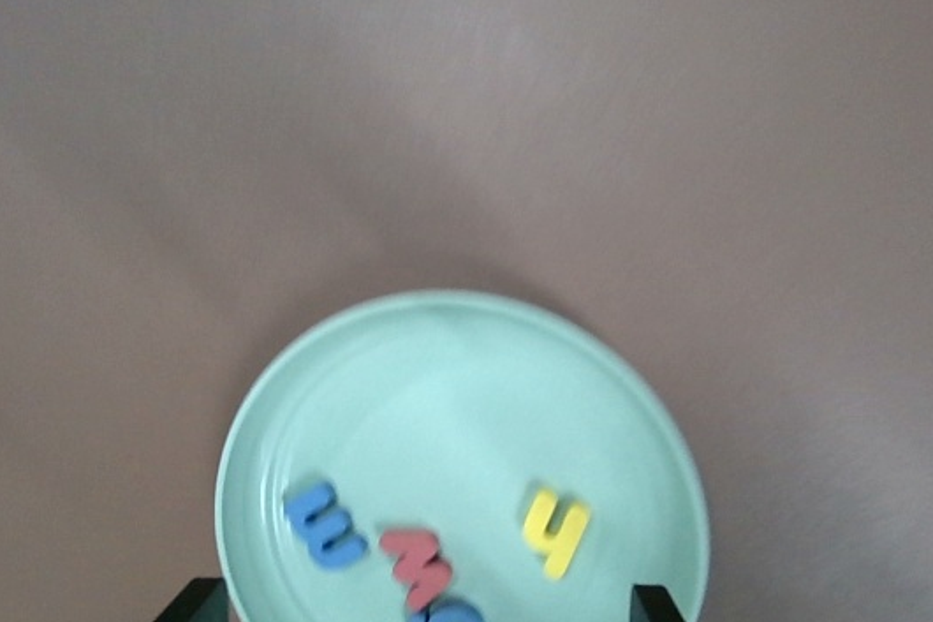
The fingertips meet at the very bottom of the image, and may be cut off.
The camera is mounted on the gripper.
how far ahead along the gripper direction is the pale mint-green plastic plate near column 439, row 404
Use a full sentence.
=> Along where the gripper points, the separation between its tips and the pale mint-green plastic plate near column 439, row 404 is 125 mm.
Sighting down the gripper, is the pale mint-green plastic plate near column 439, row 404 within 20 mm of that line?
=> Nope.
